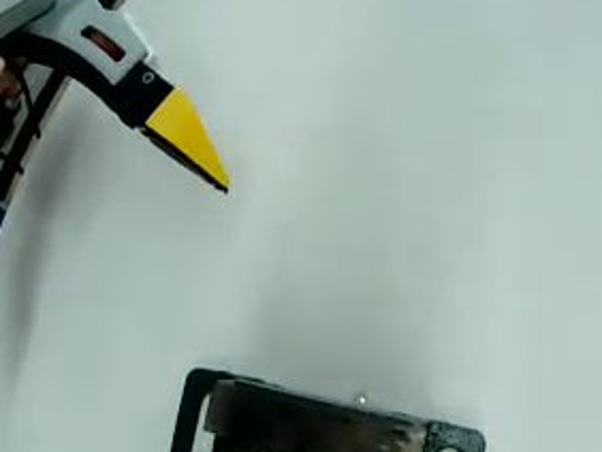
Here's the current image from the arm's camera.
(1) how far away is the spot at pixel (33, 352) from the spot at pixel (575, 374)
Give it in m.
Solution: about 0.295 m
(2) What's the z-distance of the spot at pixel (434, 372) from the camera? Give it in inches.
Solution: about 7.4 in
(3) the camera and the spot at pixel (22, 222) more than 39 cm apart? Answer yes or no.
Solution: no
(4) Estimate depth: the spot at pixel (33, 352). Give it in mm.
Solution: about 230 mm
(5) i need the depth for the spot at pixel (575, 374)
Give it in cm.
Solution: about 17.3 cm
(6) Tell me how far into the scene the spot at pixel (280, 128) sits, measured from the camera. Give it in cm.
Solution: about 25.3 cm
